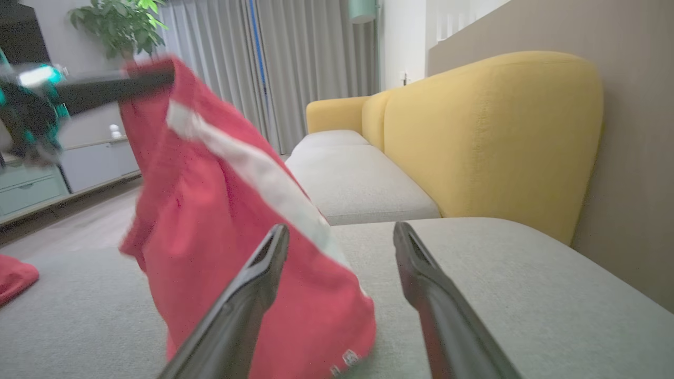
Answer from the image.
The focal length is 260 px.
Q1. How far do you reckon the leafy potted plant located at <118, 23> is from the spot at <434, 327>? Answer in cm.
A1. 373.5

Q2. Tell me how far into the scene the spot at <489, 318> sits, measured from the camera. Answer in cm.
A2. 25.7

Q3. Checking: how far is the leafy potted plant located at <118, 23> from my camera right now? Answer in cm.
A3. 243.4

